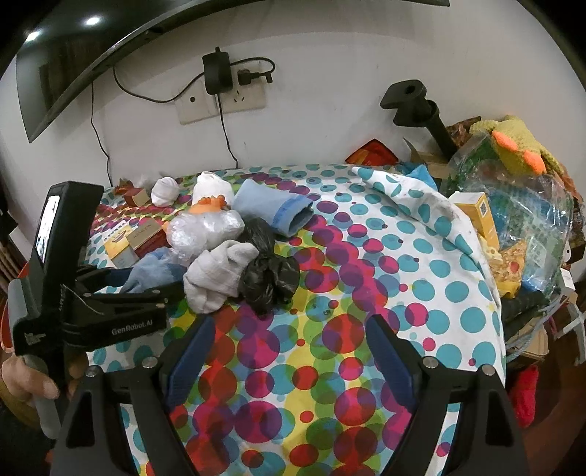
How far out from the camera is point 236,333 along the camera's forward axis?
0.582 ft

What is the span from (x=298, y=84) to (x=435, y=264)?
32.9 cm

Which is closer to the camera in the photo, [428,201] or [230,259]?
[230,259]

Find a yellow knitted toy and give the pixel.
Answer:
(516, 147)

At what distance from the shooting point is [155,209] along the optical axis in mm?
351

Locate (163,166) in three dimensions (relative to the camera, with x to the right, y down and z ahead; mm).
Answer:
(-278, -191, 417)

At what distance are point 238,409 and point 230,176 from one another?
37.1 centimetres

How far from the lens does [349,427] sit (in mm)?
113

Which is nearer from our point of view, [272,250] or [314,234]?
[272,250]

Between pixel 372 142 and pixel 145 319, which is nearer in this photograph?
pixel 145 319

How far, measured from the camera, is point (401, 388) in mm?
65

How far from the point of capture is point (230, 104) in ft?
1.037

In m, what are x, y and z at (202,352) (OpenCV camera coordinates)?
(-0.040, 0.046, 0.092)

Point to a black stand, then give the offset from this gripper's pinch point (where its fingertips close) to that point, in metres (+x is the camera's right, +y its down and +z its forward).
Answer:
(421, 110), offset (0.185, -0.235, 0.098)

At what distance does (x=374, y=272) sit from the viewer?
0.204m

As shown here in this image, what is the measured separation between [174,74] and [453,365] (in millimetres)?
552

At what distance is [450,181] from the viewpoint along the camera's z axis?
0.272m

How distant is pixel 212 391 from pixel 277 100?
0.401 m

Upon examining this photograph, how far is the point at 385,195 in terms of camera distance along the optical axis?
297 mm

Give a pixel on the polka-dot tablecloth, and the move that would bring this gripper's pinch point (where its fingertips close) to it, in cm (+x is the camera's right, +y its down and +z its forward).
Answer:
[330, 348], offset (3.0, 3.7, 3.0)
